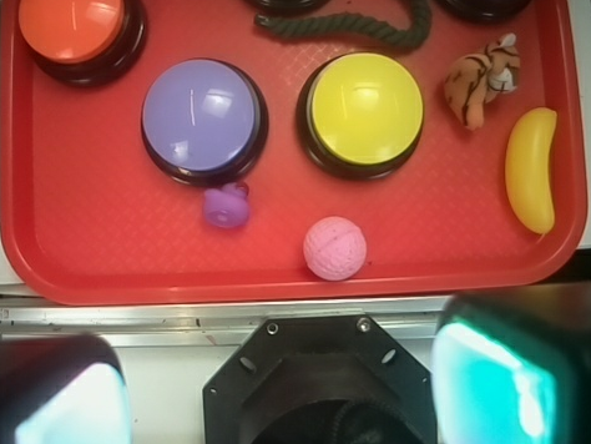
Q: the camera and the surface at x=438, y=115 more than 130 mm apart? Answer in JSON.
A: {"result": true}
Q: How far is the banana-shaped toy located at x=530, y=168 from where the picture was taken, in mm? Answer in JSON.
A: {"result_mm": 283}
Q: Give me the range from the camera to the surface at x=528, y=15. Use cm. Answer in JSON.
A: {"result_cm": 30.2}
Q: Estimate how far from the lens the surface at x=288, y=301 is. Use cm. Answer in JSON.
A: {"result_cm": 28.6}
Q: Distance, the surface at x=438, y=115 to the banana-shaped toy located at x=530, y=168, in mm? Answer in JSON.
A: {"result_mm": 74}
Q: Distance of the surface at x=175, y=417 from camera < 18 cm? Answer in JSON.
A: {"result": false}
